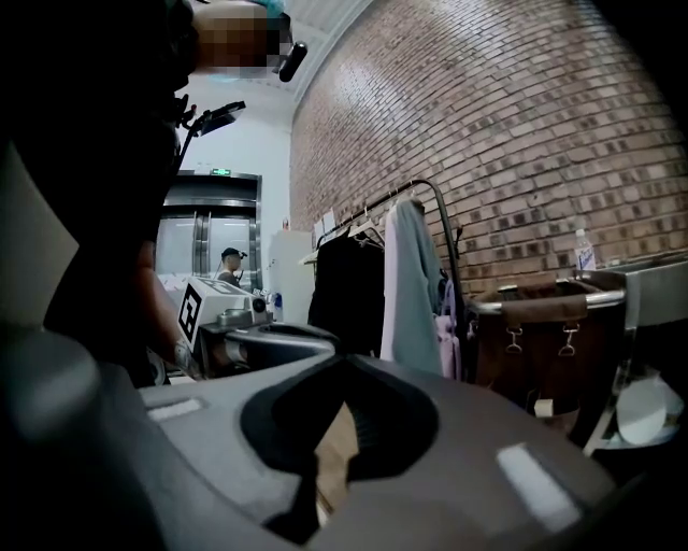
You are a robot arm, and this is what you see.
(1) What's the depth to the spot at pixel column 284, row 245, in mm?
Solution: approx. 1767 mm
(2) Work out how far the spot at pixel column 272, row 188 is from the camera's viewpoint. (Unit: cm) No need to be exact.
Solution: approx. 258 cm
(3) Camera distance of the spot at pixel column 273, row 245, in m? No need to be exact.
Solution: approx. 1.92 m
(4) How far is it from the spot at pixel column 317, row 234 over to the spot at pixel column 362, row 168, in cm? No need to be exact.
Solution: approx. 90 cm
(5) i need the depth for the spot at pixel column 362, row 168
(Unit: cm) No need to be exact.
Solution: approx. 115 cm
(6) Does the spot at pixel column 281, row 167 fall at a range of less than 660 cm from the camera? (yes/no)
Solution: yes
